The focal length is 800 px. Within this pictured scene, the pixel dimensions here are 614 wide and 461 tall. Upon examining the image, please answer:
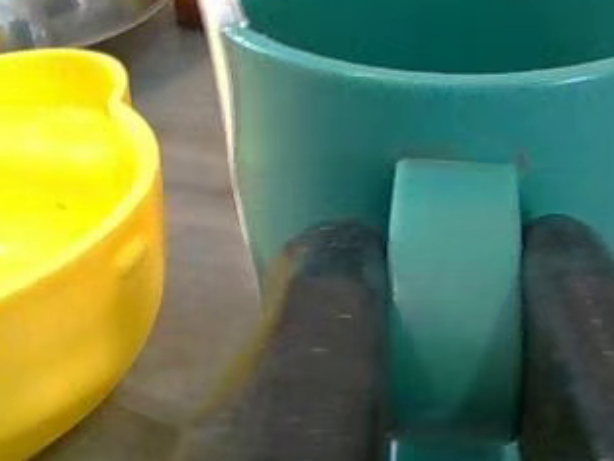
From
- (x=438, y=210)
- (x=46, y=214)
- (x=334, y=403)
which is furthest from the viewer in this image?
(x=46, y=214)

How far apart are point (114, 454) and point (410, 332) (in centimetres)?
10.8

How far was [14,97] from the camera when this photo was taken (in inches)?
8.33

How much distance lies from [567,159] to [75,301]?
0.09 metres

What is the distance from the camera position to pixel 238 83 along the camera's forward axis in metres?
0.11

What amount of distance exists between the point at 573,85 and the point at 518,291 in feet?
0.08

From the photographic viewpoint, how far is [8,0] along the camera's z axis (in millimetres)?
312

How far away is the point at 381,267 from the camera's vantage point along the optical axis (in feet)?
0.27

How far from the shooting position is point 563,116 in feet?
0.29

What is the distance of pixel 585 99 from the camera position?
8.8 centimetres

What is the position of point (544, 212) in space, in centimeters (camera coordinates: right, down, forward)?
(3.0, -0.2, 9.7)

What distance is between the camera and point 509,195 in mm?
87

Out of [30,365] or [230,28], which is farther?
[30,365]

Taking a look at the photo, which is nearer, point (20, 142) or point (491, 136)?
point (491, 136)

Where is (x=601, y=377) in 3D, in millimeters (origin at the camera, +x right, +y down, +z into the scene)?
(24, 12, 63)

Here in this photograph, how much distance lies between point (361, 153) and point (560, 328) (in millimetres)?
37

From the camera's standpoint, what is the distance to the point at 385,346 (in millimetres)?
73

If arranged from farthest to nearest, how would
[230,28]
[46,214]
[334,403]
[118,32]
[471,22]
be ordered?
[118,32] > [46,214] > [471,22] > [230,28] > [334,403]

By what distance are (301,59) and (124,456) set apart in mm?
104

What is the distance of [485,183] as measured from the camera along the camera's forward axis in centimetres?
8.8

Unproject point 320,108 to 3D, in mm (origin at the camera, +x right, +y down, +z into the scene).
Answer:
(2, -15, 98)

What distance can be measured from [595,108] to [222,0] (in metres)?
0.06

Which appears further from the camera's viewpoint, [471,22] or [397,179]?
[471,22]
